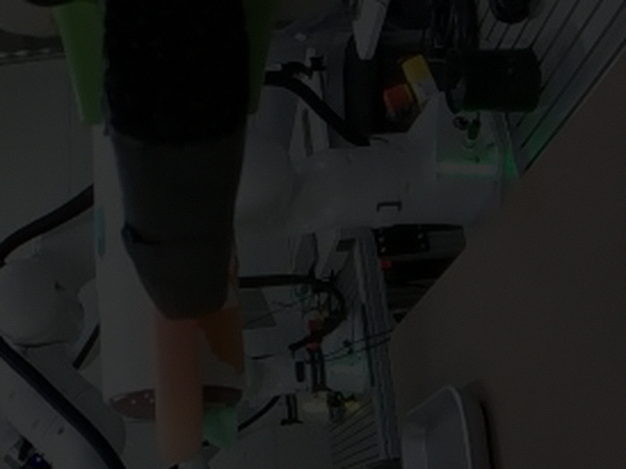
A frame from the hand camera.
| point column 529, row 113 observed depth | 103.2 centimeters |
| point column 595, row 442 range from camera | 56.6 centimeters |
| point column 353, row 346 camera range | 221.7 centimeters |
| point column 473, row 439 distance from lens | 80.3 centimeters |
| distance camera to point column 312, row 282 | 273.4 centimeters |
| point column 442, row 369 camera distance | 96.7 centimeters |
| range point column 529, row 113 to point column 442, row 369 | 34.3 centimeters |
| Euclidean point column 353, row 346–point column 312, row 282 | 54.8 centimeters |
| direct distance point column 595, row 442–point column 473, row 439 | 24.7 centimeters |
